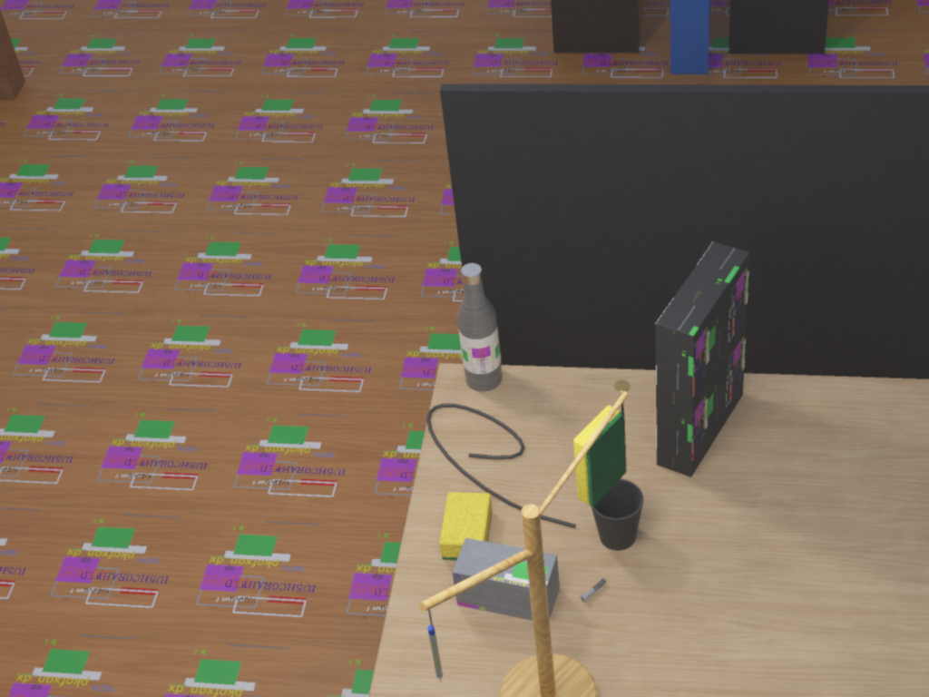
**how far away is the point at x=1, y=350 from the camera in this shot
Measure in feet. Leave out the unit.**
12.1

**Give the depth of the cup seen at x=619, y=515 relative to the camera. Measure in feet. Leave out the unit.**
7.3

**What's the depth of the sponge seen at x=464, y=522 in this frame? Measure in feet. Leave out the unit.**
7.2

